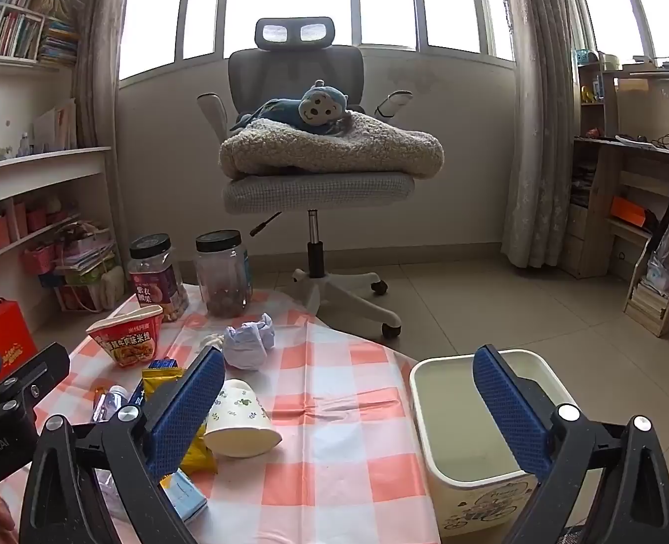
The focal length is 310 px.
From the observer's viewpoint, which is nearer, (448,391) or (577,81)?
(448,391)

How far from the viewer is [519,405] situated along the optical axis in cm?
7.1

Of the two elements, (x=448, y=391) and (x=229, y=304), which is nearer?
(x=448, y=391)

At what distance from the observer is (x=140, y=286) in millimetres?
537

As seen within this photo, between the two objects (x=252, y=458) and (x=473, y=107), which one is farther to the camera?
(x=473, y=107)

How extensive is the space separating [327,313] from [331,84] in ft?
2.845

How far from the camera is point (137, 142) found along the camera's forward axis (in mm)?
1203

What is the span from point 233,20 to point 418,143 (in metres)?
1.215

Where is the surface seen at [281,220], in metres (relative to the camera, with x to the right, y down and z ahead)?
(-0.255, -0.247, 1.437)

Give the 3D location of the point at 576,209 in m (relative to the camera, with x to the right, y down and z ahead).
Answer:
(1.206, -0.309, 1.153)

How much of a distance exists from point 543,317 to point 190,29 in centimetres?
207.9

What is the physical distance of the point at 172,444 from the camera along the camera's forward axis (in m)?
0.070

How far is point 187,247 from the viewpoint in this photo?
142.9cm

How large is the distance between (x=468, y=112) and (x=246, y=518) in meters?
1.652

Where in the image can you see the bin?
(470, 482)

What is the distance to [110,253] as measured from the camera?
3.979ft

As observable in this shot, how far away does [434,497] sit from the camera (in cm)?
26.7

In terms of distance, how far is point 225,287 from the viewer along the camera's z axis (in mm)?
576
